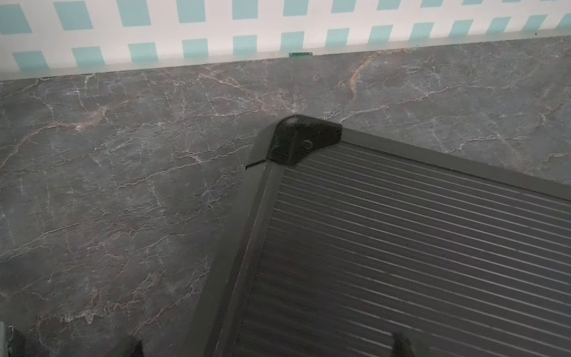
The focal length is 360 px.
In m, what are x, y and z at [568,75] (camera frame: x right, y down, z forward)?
(0.343, -0.119, 0.446)

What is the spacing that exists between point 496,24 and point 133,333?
22.42 inches

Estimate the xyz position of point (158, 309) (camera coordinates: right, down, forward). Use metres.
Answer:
(-0.087, 0.083, 0.244)

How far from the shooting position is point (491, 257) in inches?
7.28

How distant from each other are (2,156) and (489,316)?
0.36m

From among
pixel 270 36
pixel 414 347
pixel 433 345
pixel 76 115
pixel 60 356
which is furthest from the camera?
pixel 270 36

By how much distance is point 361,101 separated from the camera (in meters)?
0.38

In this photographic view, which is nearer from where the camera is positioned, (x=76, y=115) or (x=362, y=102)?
(x=76, y=115)

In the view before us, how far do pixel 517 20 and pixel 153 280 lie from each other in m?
0.57

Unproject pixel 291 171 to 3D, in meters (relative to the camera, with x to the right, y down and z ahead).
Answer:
(0.003, -0.005, 0.196)

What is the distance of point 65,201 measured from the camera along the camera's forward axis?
0.910 ft

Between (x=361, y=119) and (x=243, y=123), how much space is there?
12.1 cm

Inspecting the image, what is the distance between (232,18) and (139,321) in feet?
1.01

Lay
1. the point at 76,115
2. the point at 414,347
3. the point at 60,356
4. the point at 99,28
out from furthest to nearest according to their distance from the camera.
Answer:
the point at 99,28 > the point at 76,115 > the point at 60,356 > the point at 414,347

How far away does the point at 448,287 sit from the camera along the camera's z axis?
0.18m

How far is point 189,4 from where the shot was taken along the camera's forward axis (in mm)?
372

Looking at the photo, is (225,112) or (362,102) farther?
(362,102)

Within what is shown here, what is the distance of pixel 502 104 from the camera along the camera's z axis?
0.41m

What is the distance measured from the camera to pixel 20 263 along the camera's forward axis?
0.813 ft

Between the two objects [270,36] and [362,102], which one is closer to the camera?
[362,102]

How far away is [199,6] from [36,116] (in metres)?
0.20

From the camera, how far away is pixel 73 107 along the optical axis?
32.9 centimetres

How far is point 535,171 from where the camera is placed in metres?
0.36
